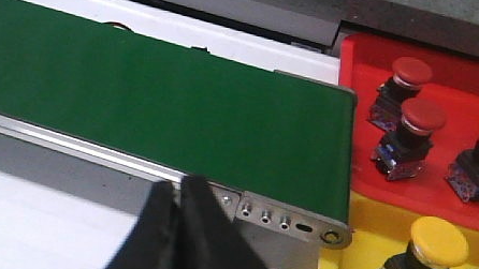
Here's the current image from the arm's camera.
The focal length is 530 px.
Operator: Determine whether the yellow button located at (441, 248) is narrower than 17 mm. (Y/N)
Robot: N
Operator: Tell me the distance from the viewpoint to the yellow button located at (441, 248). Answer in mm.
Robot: 356 mm, roughly.
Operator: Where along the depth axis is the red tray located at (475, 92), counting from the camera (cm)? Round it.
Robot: Roughly 62 cm.
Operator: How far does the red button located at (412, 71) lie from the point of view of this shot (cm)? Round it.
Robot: It's roughly 51 cm from the lens.
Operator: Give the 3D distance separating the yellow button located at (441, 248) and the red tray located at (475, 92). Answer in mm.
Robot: Looks like 323 mm.
